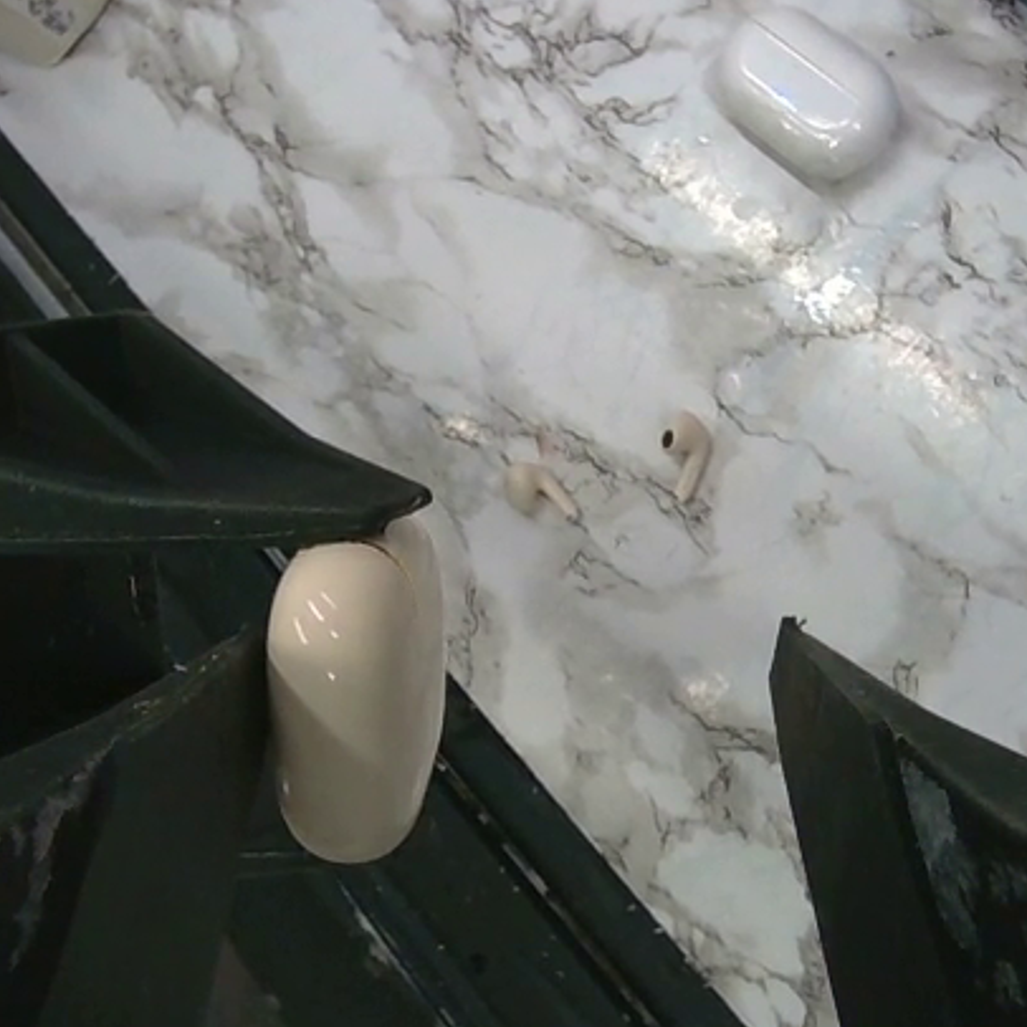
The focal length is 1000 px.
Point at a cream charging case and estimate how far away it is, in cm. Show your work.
Location: (803, 89)
Opposite edges: (731, 36), (881, 153)
Size in pixels = sqrt((881 - 731)**2 + (153 - 36)**2) = 190 px
True size ~ 6.5 cm
Depth = focal length * true size / size in pixels = 1000 * 6.5 / 190 = 34.2 cm
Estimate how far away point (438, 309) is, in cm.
40.1
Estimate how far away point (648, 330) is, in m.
0.366
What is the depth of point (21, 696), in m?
0.189
